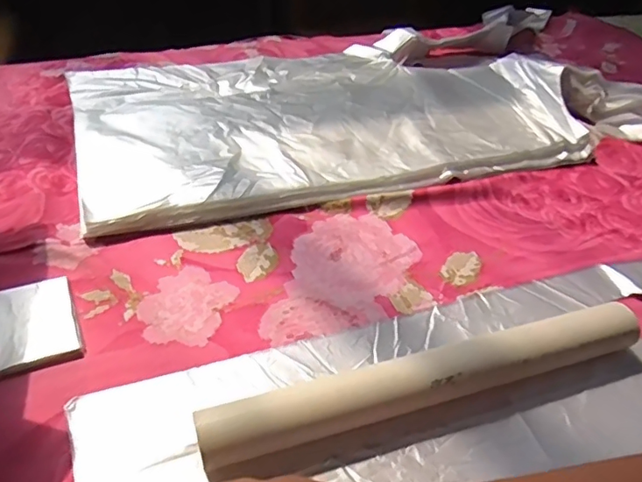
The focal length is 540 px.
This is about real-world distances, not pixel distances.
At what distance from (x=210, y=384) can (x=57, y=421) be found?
0.357 ft

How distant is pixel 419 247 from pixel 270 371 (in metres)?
0.203

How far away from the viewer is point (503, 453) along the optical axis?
0.388 metres

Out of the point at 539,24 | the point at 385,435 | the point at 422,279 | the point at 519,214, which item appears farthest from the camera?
the point at 539,24

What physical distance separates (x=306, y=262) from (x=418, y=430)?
18.3cm

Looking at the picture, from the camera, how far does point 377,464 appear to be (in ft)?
1.236

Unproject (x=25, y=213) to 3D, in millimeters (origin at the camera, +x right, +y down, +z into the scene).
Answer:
(-285, -27, 507)

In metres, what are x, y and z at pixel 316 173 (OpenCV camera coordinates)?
(-0.005, -0.072, 0.576)

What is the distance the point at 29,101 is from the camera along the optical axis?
64.2cm

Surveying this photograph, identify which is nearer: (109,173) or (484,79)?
(109,173)

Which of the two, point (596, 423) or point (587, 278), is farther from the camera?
point (587, 278)

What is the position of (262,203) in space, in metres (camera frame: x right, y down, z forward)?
(-0.060, -0.038, 0.544)

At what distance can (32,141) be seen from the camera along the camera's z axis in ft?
1.913

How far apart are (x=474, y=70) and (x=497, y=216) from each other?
289mm

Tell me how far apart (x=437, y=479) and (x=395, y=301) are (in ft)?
0.517

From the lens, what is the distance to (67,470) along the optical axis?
34.9cm

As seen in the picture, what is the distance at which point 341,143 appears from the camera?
62.8 centimetres

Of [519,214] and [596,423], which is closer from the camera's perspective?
[596,423]

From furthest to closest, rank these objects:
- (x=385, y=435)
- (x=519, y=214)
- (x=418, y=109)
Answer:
(x=418, y=109), (x=519, y=214), (x=385, y=435)

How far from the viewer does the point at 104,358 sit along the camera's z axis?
41.1 cm

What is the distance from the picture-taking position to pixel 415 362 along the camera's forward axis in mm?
394

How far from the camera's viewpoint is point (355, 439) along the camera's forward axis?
1.252 ft

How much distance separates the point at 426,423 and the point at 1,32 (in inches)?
48.58
